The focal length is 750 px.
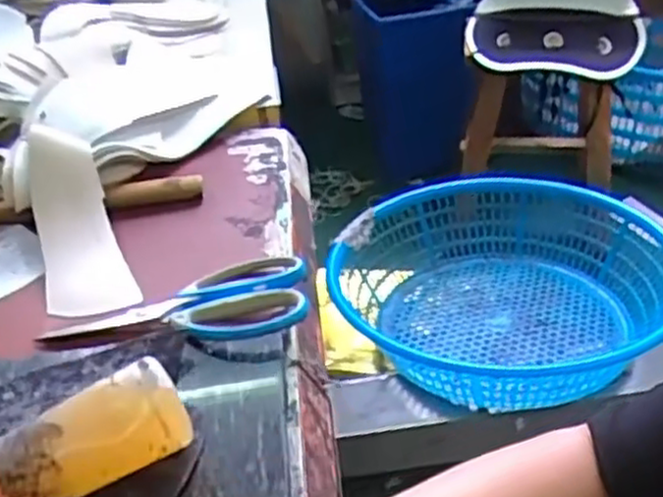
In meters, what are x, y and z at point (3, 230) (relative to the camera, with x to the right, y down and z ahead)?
(-0.280, -0.015, 0.651)

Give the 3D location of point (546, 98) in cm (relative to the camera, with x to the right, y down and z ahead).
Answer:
(54.5, -38.0, 188.3)

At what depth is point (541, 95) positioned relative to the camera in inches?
73.86

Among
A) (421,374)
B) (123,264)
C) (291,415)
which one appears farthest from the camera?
(421,374)

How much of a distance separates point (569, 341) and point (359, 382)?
0.345 metres

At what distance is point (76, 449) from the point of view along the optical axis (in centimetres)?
38.5

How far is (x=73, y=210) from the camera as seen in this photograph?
611 millimetres

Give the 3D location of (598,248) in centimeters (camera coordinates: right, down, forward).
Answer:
(48.1, -0.1, 133.3)

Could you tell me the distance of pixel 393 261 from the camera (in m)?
1.432

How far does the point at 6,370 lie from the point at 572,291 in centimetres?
105.0

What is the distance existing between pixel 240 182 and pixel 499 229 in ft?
2.763

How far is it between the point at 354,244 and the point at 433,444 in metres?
0.374

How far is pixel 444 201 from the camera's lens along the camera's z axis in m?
1.428

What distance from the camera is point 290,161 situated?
726 millimetres

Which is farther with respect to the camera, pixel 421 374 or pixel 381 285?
pixel 381 285

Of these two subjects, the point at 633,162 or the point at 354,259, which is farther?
the point at 633,162

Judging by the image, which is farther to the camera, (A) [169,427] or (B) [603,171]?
(B) [603,171]

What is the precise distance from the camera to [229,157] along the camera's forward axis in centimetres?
73.8

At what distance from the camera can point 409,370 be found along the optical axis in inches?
42.31

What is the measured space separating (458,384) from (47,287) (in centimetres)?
64.3

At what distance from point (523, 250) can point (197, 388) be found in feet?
3.432

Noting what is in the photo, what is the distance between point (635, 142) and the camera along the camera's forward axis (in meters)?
2.018

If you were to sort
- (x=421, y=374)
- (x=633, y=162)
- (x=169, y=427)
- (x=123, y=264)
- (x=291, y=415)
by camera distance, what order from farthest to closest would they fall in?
(x=633, y=162)
(x=421, y=374)
(x=123, y=264)
(x=291, y=415)
(x=169, y=427)
